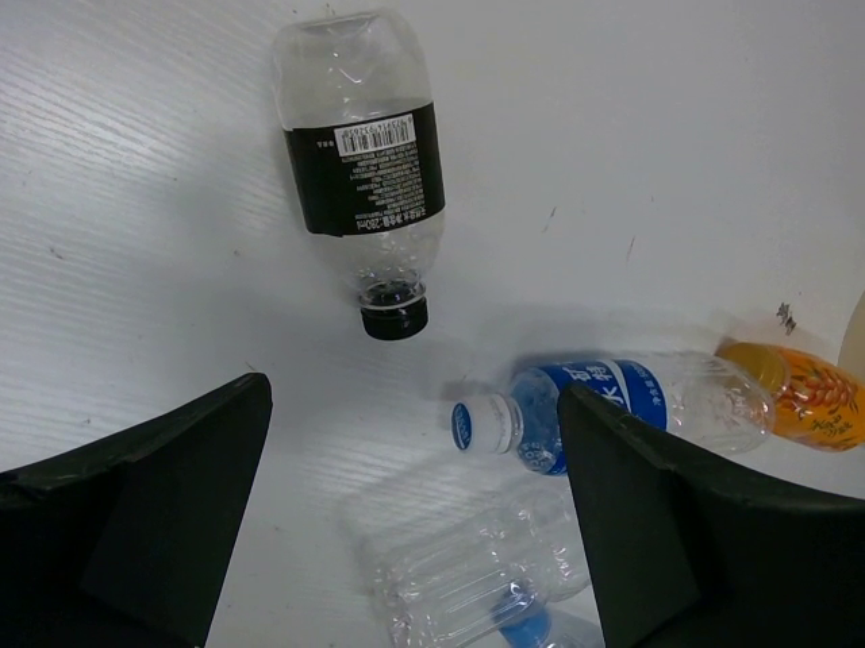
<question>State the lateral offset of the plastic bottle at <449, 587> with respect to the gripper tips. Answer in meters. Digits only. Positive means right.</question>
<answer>0.017</answer>
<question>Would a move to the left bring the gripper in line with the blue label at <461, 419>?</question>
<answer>No</answer>
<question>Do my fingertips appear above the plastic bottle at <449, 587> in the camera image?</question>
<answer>Yes</answer>
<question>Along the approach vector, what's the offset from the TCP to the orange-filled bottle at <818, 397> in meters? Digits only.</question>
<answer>0.109</answer>
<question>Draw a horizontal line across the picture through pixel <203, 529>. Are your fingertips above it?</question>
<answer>Yes</answer>
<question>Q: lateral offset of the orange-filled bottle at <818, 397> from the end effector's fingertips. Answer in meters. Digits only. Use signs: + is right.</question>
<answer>0.265</answer>
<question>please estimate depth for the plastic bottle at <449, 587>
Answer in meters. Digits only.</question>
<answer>0.340</answer>
